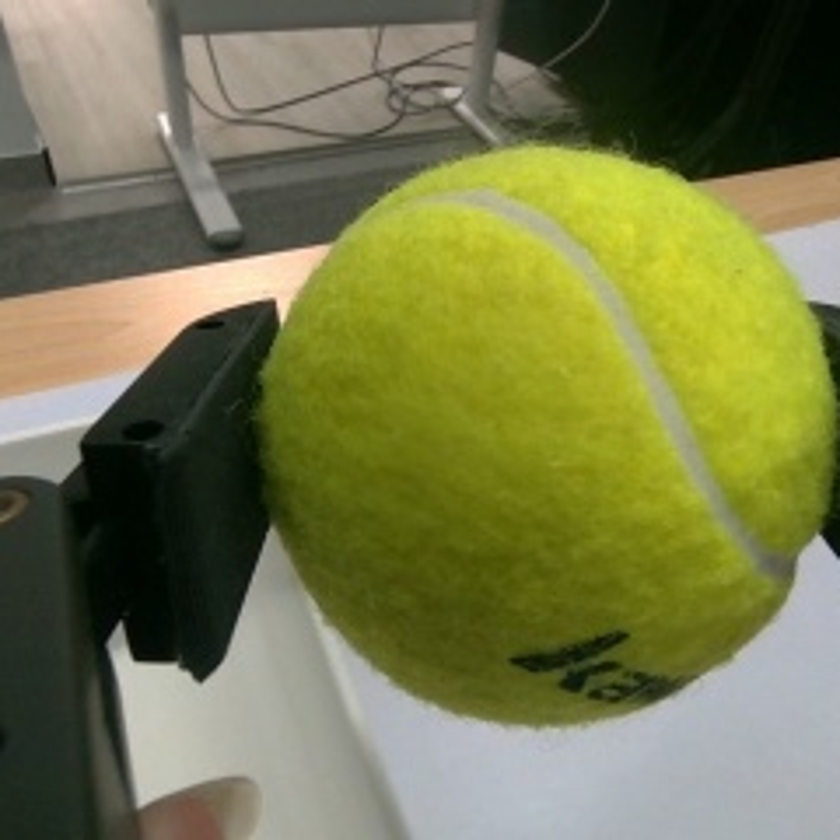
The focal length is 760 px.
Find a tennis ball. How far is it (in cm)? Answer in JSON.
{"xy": [544, 425], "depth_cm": 7.2}
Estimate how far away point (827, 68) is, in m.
1.488
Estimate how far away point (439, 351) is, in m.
0.075
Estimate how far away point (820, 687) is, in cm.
28.8
